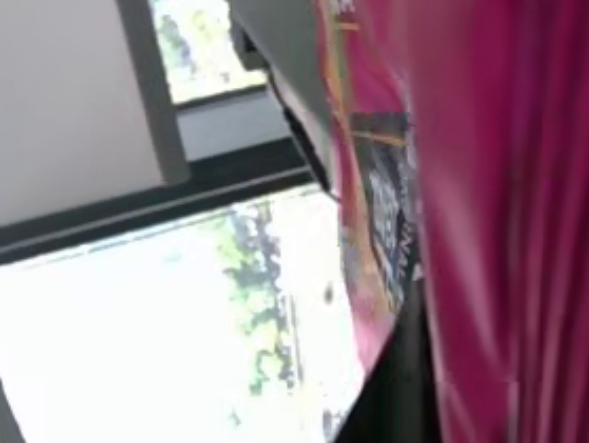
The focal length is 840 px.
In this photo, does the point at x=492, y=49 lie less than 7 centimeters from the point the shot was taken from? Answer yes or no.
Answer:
Yes
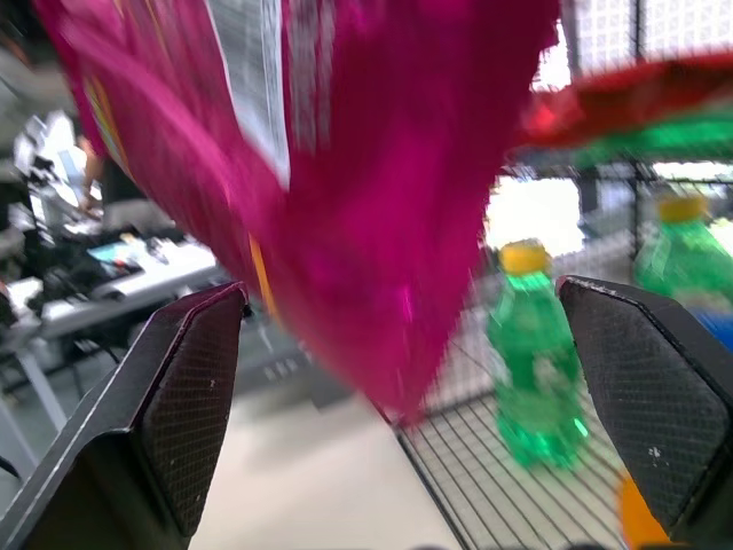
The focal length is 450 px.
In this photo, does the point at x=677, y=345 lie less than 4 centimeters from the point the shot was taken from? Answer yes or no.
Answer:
No
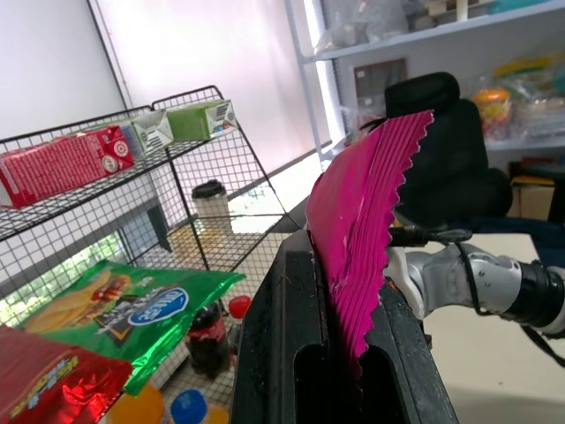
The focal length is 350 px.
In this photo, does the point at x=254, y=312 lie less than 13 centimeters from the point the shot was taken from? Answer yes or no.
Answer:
Yes
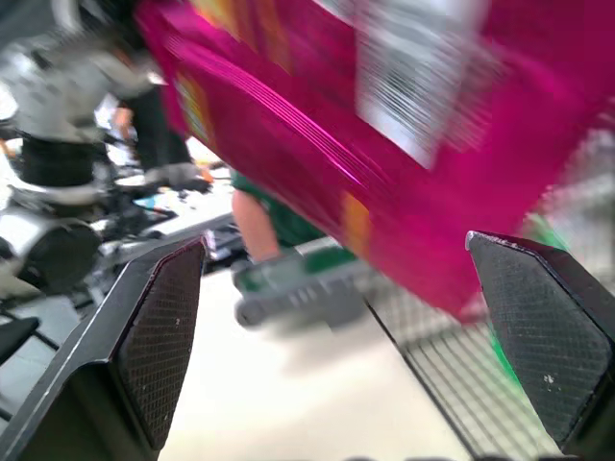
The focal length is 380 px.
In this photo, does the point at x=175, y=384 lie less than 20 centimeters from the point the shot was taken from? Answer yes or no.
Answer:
Yes
